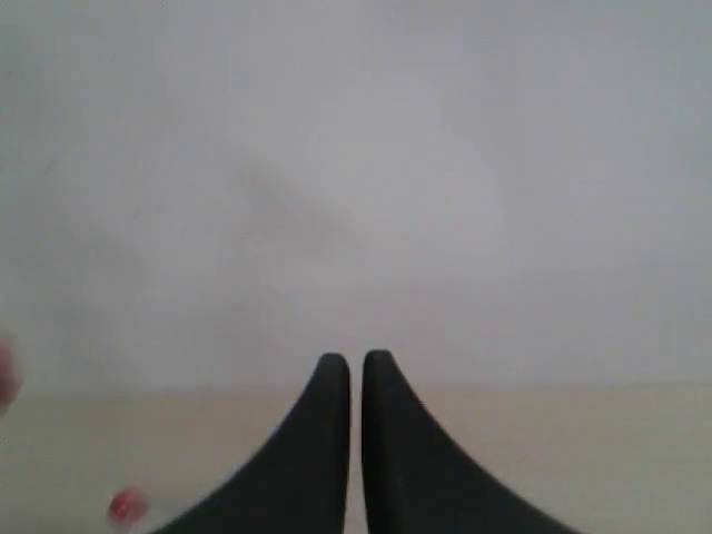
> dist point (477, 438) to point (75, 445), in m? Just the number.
0.591
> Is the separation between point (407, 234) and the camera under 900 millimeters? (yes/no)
yes
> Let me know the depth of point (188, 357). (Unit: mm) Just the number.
846
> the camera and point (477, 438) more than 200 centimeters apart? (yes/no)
no
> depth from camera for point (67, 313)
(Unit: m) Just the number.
0.868
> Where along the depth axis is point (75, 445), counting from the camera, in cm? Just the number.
82.5
